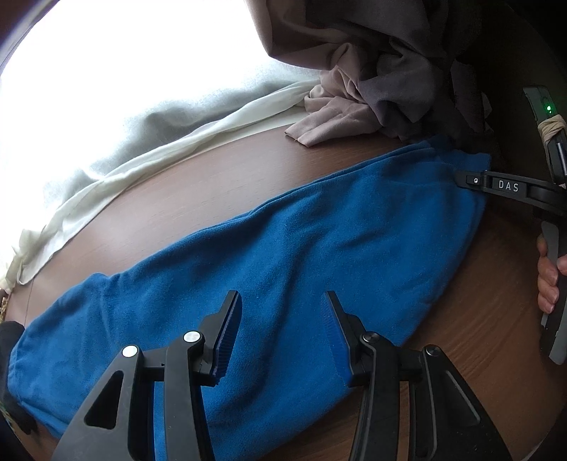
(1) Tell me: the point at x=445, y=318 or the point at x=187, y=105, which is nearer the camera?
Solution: It looks like the point at x=445, y=318 is nearer.
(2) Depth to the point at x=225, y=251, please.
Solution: Maybe 15.5 centimeters.
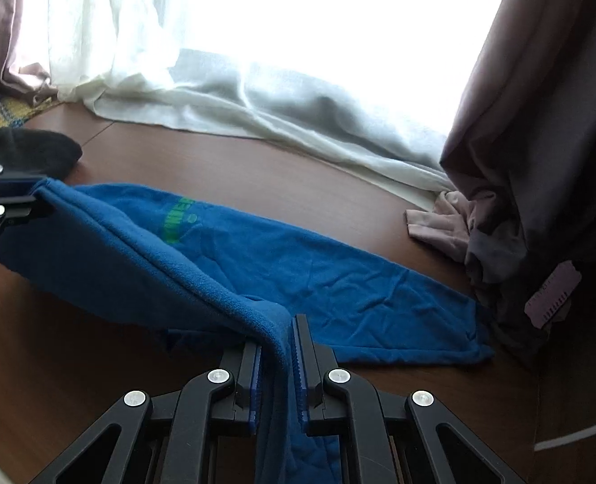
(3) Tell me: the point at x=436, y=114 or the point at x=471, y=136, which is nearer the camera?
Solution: It looks like the point at x=471, y=136 is nearer.
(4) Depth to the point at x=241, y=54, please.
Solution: Maybe 42.2 centimeters.
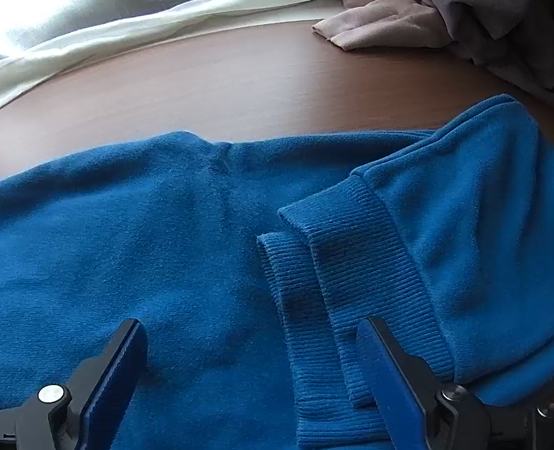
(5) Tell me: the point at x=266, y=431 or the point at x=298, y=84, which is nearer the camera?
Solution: It looks like the point at x=266, y=431 is nearer.
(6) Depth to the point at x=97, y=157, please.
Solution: Maybe 15.3 centimeters.
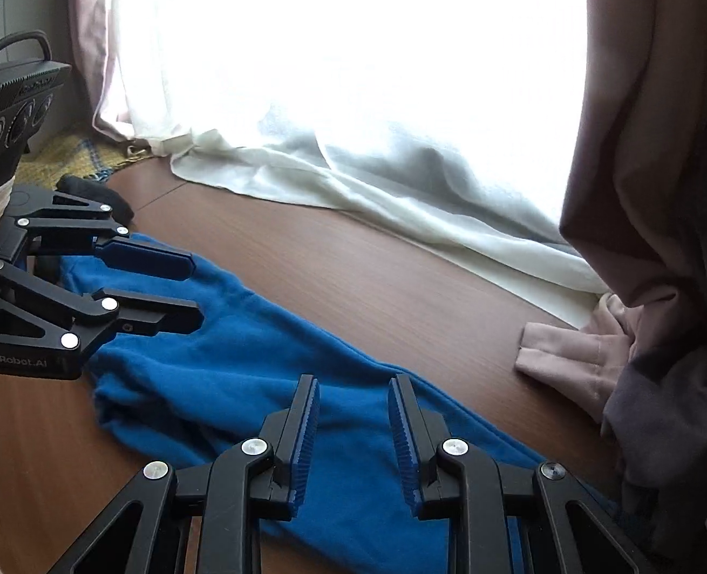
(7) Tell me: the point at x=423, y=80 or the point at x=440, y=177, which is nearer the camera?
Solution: It looks like the point at x=423, y=80 is nearer.
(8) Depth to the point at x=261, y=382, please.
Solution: Maybe 22.0 centimeters.
